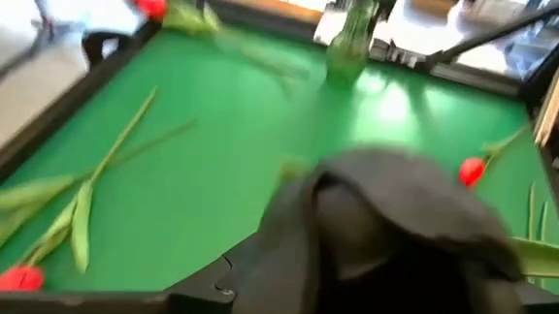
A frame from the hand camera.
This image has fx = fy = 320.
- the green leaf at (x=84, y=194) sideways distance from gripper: left 269 mm
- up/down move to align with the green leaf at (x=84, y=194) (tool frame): down 82 mm
